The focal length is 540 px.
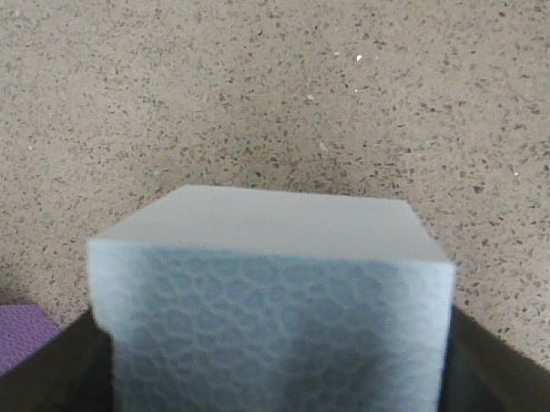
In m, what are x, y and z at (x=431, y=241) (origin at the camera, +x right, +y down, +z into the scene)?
(0.028, 0.006, 0.096)

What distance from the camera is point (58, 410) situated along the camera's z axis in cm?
7.3

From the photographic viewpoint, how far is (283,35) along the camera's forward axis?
255 mm

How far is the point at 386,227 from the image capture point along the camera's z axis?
105mm

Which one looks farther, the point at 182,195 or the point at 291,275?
the point at 182,195

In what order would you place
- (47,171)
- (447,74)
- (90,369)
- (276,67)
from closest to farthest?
(90,369) → (447,74) → (276,67) → (47,171)

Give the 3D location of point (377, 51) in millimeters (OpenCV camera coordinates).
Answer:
(46, -69, 242)

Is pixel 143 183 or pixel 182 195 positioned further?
pixel 143 183

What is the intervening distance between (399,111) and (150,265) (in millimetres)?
173

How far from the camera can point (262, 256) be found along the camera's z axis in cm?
8.5

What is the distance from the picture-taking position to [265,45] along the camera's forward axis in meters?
0.257

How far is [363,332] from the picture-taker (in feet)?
0.284

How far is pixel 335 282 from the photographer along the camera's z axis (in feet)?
0.278

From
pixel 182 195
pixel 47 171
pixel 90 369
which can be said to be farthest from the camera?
pixel 47 171

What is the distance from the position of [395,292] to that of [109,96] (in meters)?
0.228

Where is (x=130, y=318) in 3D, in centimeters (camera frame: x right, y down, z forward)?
(-2.4, 1.8, 8.9)

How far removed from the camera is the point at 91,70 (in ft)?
0.923

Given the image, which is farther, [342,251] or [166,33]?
[166,33]

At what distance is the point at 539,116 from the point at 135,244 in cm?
19.0

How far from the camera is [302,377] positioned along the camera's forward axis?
3.49 inches
